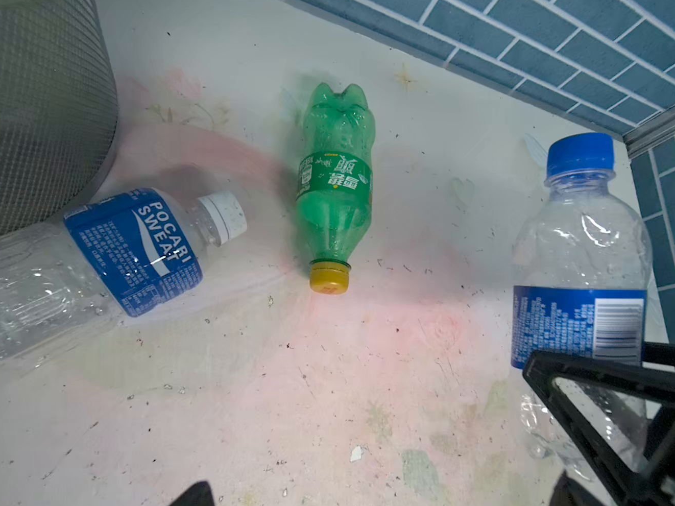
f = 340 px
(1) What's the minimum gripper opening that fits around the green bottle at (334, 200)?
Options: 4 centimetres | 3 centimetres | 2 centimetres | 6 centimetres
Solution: 6 centimetres
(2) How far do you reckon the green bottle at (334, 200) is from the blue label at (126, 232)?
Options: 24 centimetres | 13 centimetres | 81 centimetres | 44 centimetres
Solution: 13 centimetres
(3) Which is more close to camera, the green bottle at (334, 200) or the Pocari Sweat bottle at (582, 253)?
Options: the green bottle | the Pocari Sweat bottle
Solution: the Pocari Sweat bottle
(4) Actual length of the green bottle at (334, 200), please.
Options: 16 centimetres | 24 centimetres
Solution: 16 centimetres
